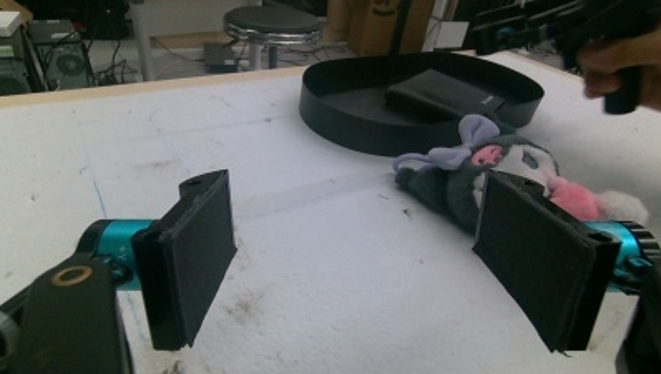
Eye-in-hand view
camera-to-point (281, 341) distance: 6.3 inches
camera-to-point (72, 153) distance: 9.8 inches
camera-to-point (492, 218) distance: 3.9 inches
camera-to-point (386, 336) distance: 6.6 inches
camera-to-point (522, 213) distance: 3.4 inches
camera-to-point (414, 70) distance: 18.1 inches
